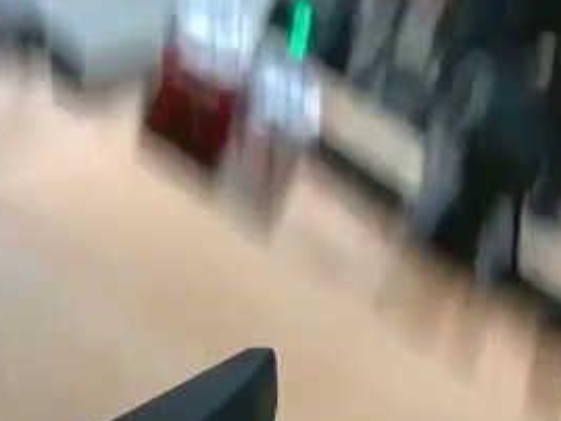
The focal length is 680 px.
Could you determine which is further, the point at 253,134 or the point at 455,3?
the point at 253,134

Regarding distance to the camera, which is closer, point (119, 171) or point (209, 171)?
point (119, 171)

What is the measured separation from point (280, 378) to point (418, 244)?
44.1 cm

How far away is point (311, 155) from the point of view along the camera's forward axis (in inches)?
30.67

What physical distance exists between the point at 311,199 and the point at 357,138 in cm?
17.1

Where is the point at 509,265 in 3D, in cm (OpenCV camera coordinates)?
(26.0, 6.2, 73.5)

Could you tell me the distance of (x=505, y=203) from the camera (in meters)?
0.700

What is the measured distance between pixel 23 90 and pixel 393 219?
437 millimetres

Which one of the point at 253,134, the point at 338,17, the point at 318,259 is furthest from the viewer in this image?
the point at 338,17

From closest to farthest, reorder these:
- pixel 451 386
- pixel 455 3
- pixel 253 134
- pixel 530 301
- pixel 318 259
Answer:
pixel 455 3, pixel 451 386, pixel 253 134, pixel 318 259, pixel 530 301

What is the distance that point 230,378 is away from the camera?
92mm

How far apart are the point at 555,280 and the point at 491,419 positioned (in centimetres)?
46.8

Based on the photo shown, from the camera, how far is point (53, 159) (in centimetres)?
37.4

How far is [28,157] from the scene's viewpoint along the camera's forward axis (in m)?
0.368

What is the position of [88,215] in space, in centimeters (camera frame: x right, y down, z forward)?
(-9.0, 0.3, 35.4)

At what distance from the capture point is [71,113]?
40.9 cm

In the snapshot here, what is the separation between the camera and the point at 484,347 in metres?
0.643

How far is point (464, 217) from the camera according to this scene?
717mm

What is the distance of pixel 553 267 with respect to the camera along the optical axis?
78.5 centimetres

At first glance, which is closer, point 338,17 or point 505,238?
point 505,238

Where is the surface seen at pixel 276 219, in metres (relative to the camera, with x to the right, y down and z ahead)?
(-0.001, 0.010, 0.665)

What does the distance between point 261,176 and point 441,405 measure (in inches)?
11.65

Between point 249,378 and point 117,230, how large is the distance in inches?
10.63
